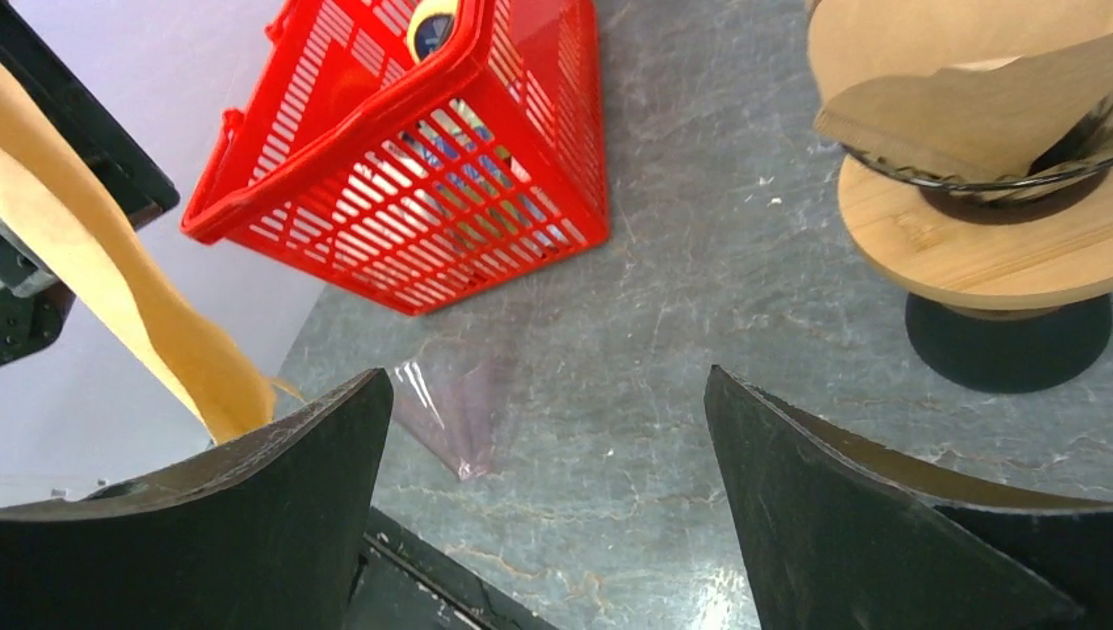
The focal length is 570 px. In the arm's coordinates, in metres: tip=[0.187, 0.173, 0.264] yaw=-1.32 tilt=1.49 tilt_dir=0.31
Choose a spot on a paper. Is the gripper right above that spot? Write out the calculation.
Paper: at (59, 209)
Spot straight below the gripper: (795, 549)
Offset right in the picture ≈ -0.037 m
Offset up in the picture ≈ 0.002 m
Picture right, in the arm's axes = (cos(yaw), sin(yaw)) = (cos(-1.32), sin(-1.32)) = (0.248, -0.969)
Picture up, in the arm's axes = (-sin(yaw), cos(yaw)) = (0.969, 0.248)
Move = offset right × picture right + offset up × picture up = -0.037 × (0.248, -0.969) + 0.002 × (0.969, 0.248) = (-0.007, 0.036) m
Target = tip + move = (0.187, 0.173) + (-0.007, 0.036) = (0.180, 0.209) m
Length of the move = √((-0.007)² + 0.036²) = 0.037 m
Lined up (within 0.02 m)? 0.037 ≥ 0.02, so no
